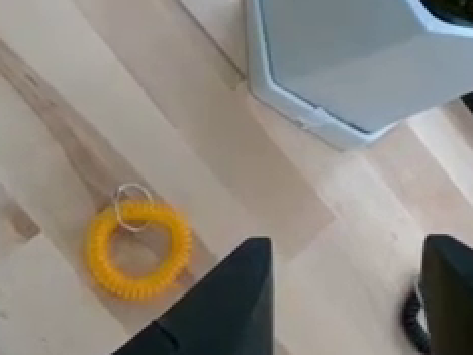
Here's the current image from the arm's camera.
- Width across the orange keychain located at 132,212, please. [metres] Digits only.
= 0.049
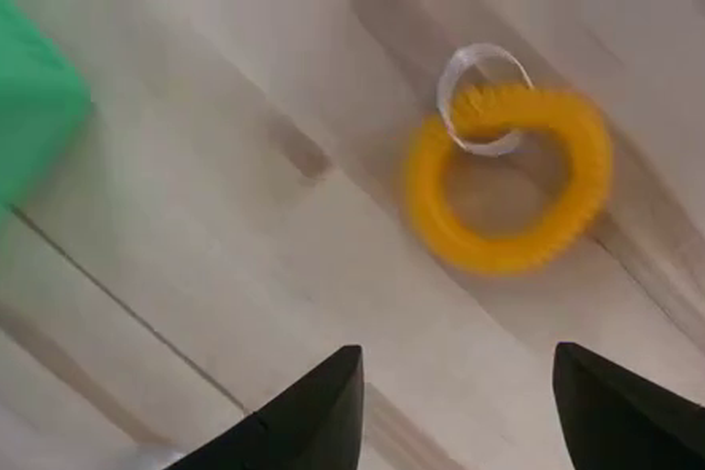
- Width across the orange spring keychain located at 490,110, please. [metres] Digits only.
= 0.049
